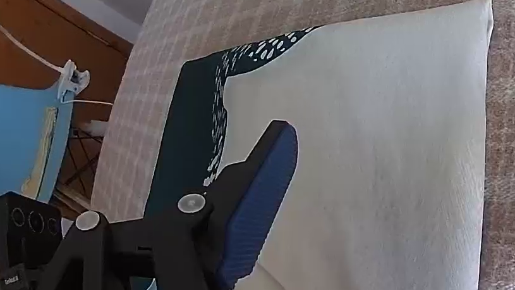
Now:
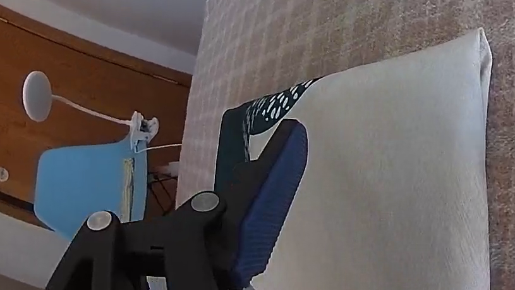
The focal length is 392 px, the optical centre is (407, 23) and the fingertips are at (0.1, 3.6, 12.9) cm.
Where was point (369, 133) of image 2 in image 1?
[366, 82]
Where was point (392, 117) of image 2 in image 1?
[392, 65]
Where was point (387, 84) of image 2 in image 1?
[392, 34]
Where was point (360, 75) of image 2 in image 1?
[363, 26]
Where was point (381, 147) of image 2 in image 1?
[379, 97]
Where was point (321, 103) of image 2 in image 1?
[315, 51]
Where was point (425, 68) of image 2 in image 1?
[436, 20]
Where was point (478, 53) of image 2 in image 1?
[486, 14]
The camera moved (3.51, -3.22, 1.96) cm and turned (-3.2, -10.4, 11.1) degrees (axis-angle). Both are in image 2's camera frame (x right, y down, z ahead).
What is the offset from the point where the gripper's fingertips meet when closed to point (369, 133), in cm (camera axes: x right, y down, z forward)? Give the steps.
Same point in image 1: (366, 82)
Lens distortion: small
Corrected for the turn = (366, 82) rotated by (3.2, 10.4, -11.1) degrees = (447, 60)
Shift in x = 447 − 369 = 78 px
Pixels from centre = 447 − 407 = 40 px
Depth = (focal length × move right − pixels from centre × move ahead) / shift = (392 × 3.51 − 40 × 1.96) / 78 = (1375.92 − 78.4) / 78 = 1297.52 / 78 = 16.6 cm
Right of the camera = (x − centre x) × depth / focal length = (369 − 407) × 16.6 / 392 = -1.6 cm
Down from the camera = (y − centre y) × depth / focal length = (133 − 23) × 16.6 / 392 = 4.7 cm
From the fingertips = (right, down, depth) − fingertips = (-1.6, 4.7, 16.6) − (0.1, 3.6, 12.9) = (-1.7, 1.1, 3.7) cm
Is that point where the fingertips would close? no
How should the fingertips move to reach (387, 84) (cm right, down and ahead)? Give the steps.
Same point in image 1: (392, 34)
Lens distortion: small
Corrected for the turn = (392, 34) rotated by (3.2, 10.4, -11.1) degrees = (463, 8)
Shift in x = 463 − 387 = 76 px
Pixels from centre = 463 − 407 = 56 px
Depth = (focal length × move right − pixels from centre × move ahead) / shift = (392 × 3.51 − 56 × 1.96) / 76 = (1375.92 − 109.76) / 76 = 1266.16 / 76 = 16.7 cm
Right of the camera = (x − centre x) × depth / focal length = (387 − 407) × 16.7 / 392 = -0.9 cm
Down from the camera = (y − centre y) × depth / focal length = (84 − 23) × 16.7 / 392 = 2.6 cm
From the fingertips = (right, down, depth) − fingertips = (-0.9, 2.6, 16.7) − (0.1, 3.6, 12.9) = (-1.0, -1.0, 3.8) cm
Is that point where the fingertips would close? no
